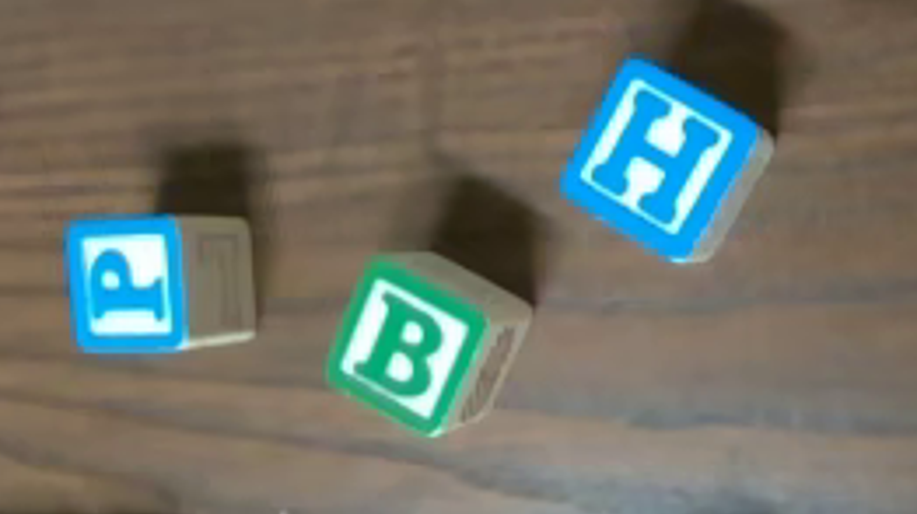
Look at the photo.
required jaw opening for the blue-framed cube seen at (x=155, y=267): 4.0 cm.
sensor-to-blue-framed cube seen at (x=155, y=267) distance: 25.3 cm.
